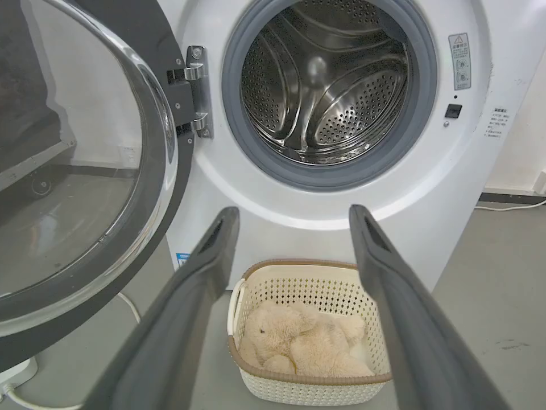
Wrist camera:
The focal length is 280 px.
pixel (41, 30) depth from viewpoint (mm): 235
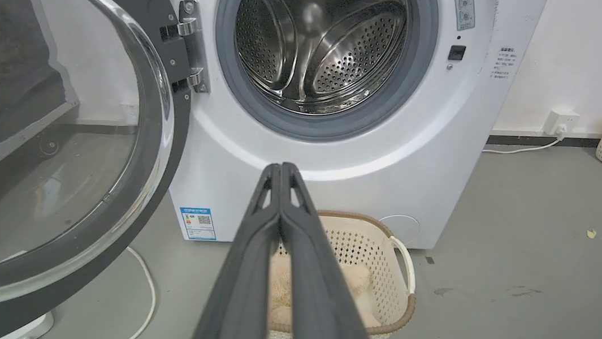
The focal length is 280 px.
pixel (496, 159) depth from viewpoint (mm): 1052
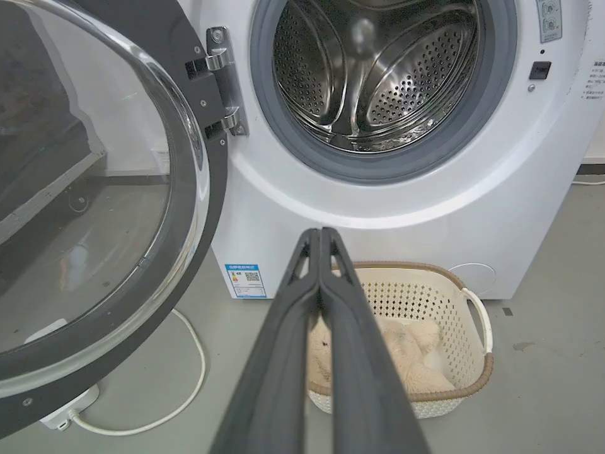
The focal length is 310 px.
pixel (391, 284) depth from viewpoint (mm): 590
